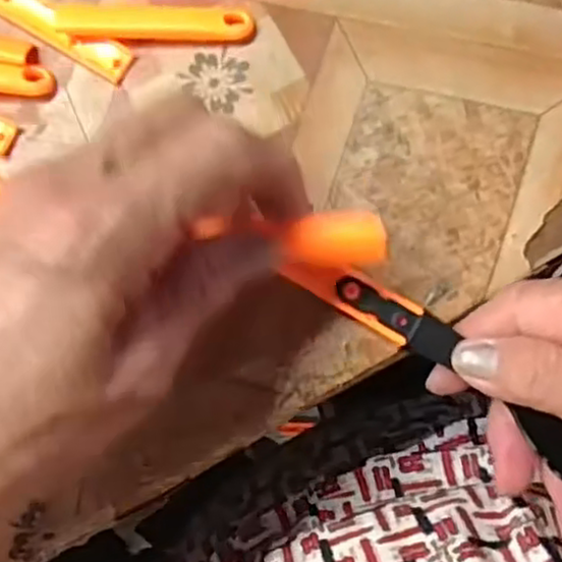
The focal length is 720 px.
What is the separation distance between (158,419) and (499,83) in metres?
0.18

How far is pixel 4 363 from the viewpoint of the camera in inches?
6.60

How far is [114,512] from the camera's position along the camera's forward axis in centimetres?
26.2

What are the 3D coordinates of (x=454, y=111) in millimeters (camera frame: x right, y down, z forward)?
(65, -63, 270)

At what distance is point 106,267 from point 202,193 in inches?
1.21

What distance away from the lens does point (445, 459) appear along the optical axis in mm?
335

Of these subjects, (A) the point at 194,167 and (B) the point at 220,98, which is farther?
(B) the point at 220,98

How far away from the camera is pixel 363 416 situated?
384mm

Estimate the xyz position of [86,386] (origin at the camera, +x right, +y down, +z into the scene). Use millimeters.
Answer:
(-47, 25, 174)

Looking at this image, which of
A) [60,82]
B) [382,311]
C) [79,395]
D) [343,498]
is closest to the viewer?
[79,395]

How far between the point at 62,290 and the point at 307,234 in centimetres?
8.0

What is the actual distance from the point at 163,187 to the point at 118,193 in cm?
1.1

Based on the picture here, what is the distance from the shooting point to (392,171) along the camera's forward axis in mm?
269

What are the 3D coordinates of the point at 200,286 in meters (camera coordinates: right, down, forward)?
(-0.023, 0.002, 0.201)

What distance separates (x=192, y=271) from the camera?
7.85 inches

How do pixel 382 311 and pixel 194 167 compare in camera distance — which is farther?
pixel 382 311

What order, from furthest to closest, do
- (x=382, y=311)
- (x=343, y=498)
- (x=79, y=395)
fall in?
(x=343, y=498), (x=382, y=311), (x=79, y=395)

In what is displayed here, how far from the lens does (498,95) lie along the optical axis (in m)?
0.27

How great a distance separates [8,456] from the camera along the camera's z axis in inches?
6.69

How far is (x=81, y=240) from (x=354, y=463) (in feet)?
0.71

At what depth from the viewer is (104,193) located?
0.560 feet

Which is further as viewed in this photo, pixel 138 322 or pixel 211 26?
pixel 211 26

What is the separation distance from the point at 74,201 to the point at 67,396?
4.7 centimetres
